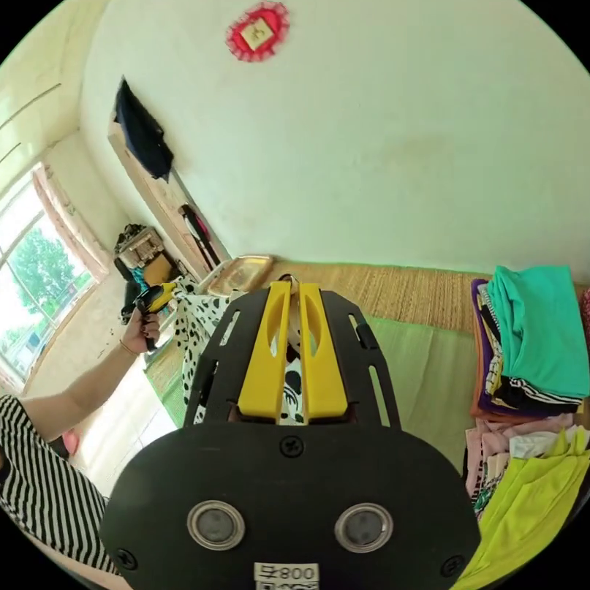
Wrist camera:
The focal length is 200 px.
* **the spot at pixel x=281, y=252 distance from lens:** 141.5 cm
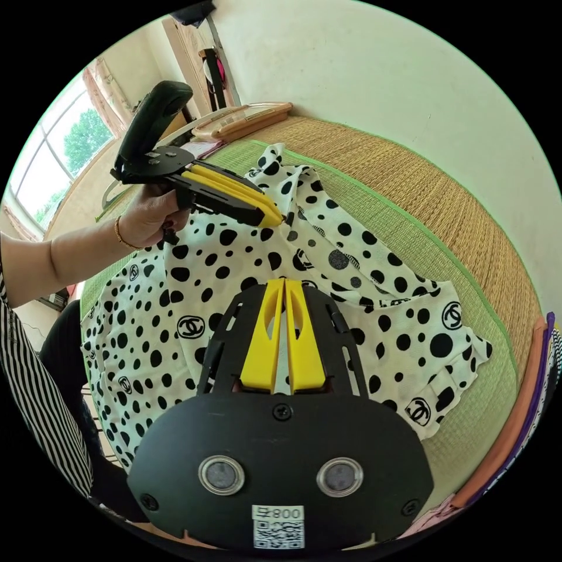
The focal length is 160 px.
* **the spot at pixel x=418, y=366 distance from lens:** 16.3 cm
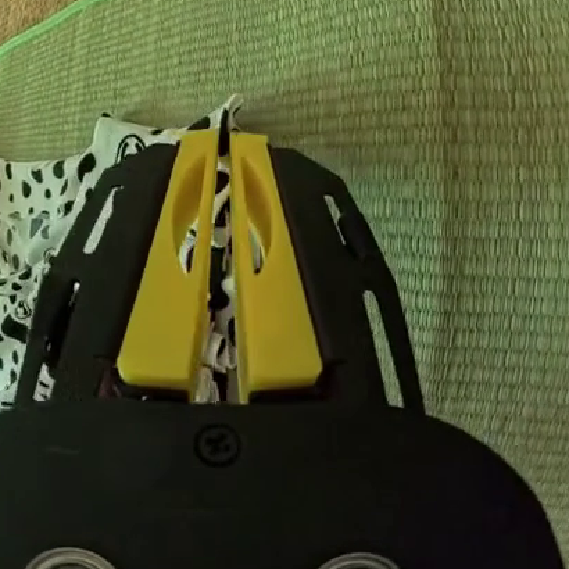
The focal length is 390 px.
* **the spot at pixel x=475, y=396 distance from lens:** 20.6 cm
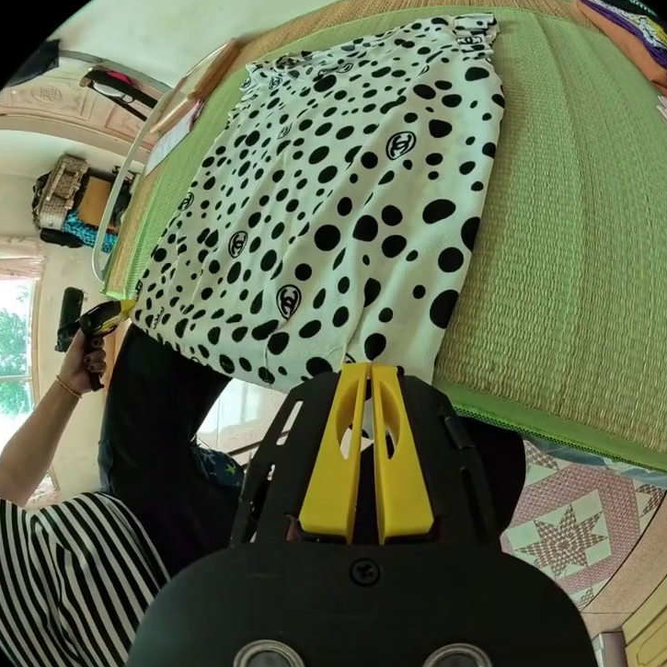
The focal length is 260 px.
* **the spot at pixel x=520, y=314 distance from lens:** 18.9 cm
